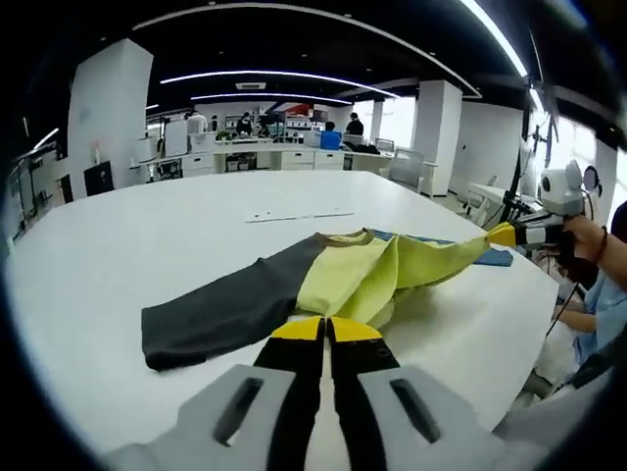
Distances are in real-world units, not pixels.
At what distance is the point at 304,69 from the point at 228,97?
264.1 cm

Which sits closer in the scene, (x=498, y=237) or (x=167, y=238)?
(x=498, y=237)

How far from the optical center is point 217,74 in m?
3.202

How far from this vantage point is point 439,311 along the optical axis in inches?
10.35

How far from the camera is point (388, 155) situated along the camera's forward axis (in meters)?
2.890

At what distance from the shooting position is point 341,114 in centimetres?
624.3

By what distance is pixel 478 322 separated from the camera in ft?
0.771

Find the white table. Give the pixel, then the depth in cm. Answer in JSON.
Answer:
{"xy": [147, 245], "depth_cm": 33.5}

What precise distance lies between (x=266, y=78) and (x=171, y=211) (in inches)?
238.02

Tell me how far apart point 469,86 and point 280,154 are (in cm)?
436.5

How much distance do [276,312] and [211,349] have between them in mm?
98

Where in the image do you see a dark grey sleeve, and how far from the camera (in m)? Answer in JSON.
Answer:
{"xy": [215, 309], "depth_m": 0.234}

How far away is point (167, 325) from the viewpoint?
18.8 centimetres

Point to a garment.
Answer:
(362, 270)

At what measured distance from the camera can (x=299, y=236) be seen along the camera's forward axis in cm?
43.9

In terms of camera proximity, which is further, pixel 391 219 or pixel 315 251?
pixel 391 219

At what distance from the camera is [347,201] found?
67.4 cm

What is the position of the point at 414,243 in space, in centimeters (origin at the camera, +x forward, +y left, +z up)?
(22.0, -10.5, -1.3)

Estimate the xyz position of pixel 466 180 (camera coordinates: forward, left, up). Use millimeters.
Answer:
(4078, -3544, 1277)

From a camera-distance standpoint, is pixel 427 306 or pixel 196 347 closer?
pixel 196 347
